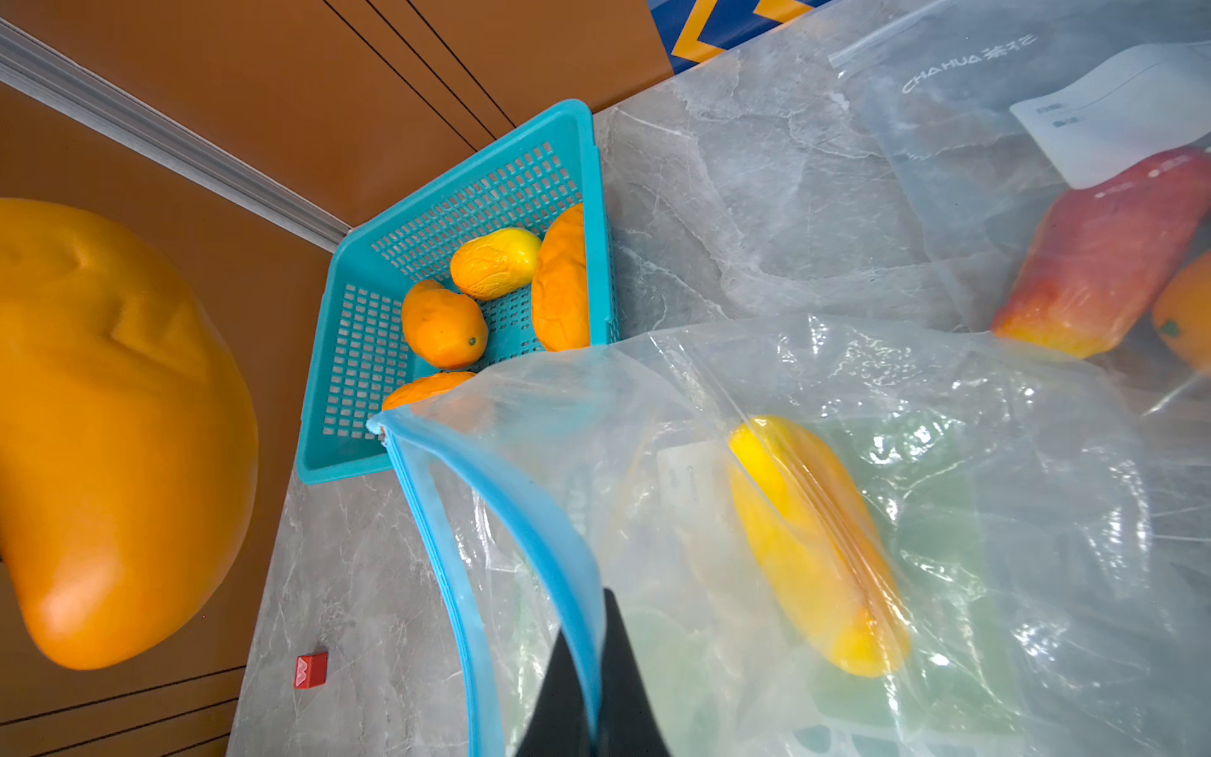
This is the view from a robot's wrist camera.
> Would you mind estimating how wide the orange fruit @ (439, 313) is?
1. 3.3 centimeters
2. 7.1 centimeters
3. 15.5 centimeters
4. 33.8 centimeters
2. 7.1 centimeters
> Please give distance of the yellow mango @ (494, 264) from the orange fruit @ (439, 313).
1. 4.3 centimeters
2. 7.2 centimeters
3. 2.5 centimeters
2. 7.2 centimeters
